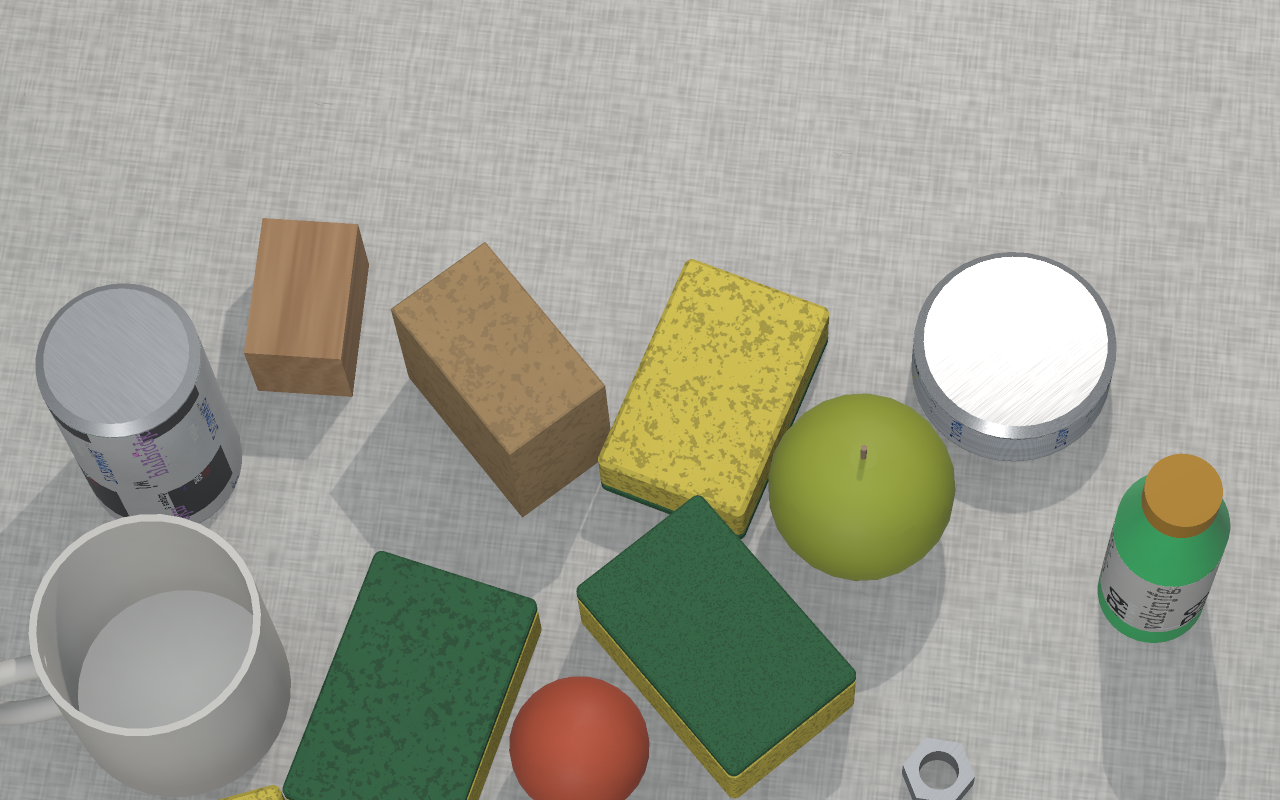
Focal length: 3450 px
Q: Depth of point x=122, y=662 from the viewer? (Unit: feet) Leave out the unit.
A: 5
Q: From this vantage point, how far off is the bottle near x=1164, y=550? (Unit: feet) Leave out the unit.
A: 4
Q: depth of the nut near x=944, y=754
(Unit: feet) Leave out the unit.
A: 5
